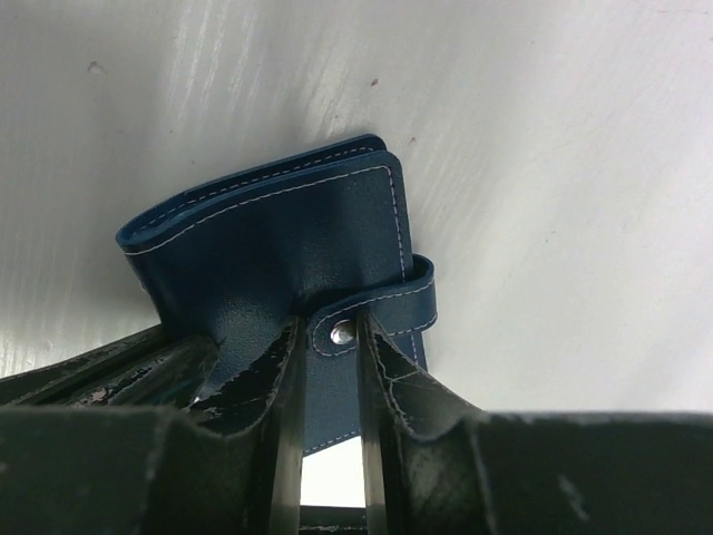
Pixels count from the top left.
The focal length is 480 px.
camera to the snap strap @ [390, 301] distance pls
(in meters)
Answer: About 0.15 m.
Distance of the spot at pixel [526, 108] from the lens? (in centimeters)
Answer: About 15 cm.
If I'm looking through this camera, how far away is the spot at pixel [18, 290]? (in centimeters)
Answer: About 13 cm.
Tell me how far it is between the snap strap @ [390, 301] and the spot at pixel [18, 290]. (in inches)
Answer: About 4 in.
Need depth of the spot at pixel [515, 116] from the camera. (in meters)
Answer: About 0.15 m.
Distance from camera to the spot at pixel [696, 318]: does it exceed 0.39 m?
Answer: No.
